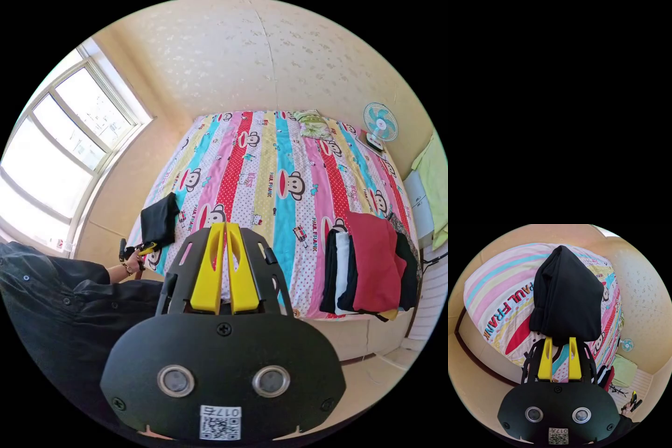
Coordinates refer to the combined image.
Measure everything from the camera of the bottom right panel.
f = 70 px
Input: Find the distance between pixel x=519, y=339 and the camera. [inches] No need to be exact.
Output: About 4 in
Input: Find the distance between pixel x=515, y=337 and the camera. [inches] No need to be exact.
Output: About 4 in
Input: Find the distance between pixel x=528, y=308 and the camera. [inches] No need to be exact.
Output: About 4 in
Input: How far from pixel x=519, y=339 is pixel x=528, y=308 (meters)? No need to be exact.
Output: About 0.06 m
